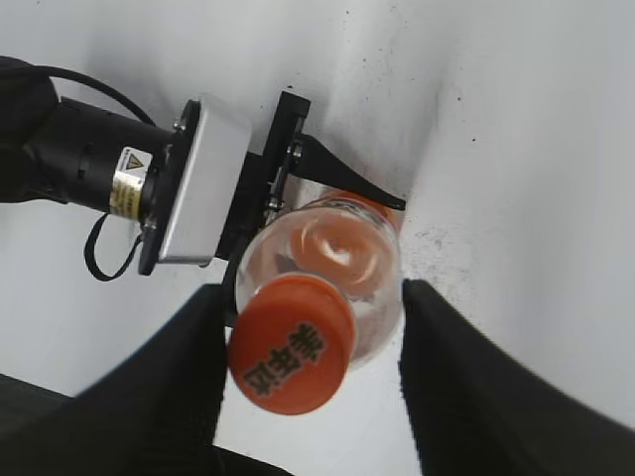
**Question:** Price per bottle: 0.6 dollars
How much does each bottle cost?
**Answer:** Each bottle costs 0.6 dollars.

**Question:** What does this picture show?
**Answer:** It shows a clear bottle with an orange cap next to a black and silver robotic gripper, above a light-coloured surface.

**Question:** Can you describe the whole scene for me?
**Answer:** A clear bottle with a round orange cap is seen from above over a pale, plain surface. A black and silver mechanical gripper with a cable and a warning label reaches in from the left beside the bottle. Two blurry dark gripper fingers show at the bottom edge of the view.

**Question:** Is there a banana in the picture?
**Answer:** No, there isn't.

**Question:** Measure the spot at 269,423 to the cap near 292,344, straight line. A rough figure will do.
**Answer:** roughly 12 inches

